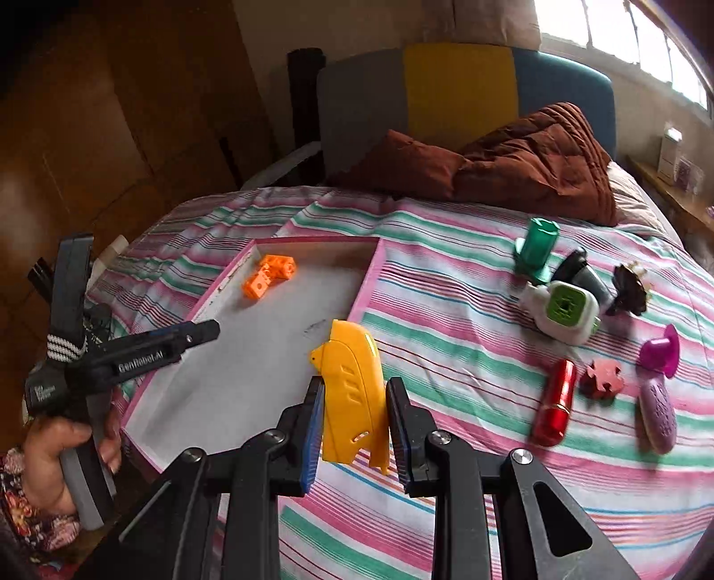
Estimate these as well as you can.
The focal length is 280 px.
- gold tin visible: nope
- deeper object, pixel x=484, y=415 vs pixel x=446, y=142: pixel x=446, y=142
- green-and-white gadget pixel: x=563, y=314
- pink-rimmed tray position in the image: x=367, y=285
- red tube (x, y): x=555, y=403
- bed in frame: yep
